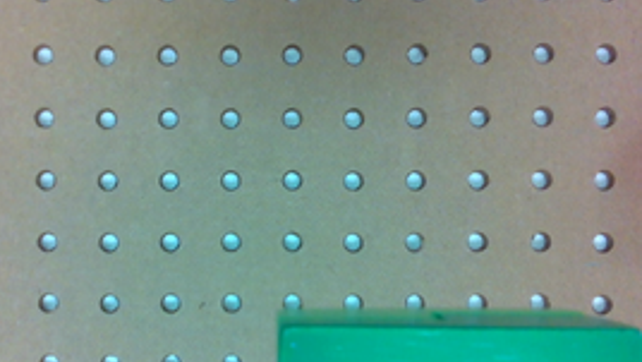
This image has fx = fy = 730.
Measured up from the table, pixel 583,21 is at 0mm.
